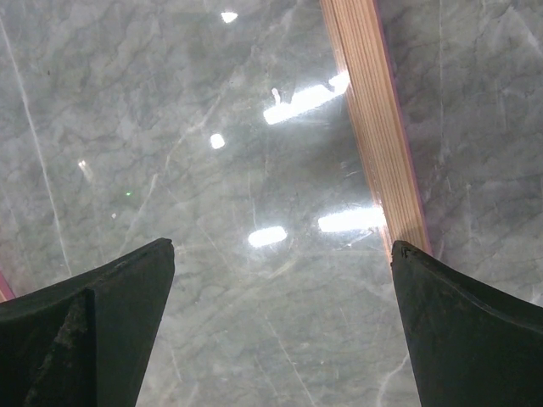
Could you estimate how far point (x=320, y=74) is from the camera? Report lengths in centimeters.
15
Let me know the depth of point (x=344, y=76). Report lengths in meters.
0.15
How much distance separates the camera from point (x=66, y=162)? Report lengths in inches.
9
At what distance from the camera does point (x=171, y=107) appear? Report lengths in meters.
0.19
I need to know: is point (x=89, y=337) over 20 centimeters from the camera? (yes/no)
no
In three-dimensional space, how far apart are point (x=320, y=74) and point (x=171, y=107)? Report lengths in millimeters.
77
